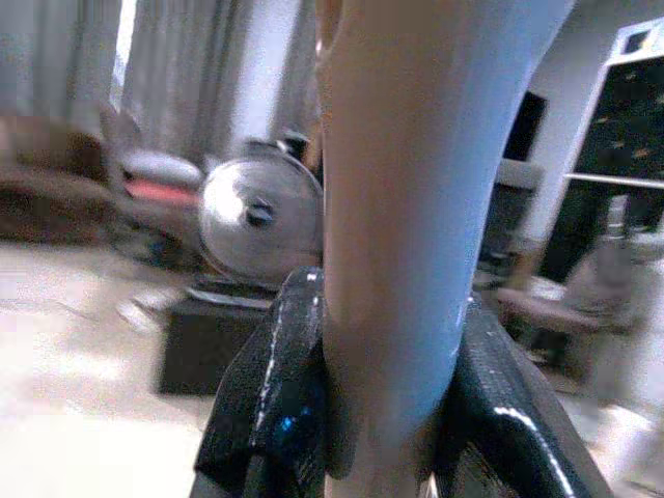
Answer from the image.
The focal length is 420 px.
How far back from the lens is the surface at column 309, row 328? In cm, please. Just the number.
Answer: 6.8
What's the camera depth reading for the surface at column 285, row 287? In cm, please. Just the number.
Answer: 7.9
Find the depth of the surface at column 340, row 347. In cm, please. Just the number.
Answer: 6.0
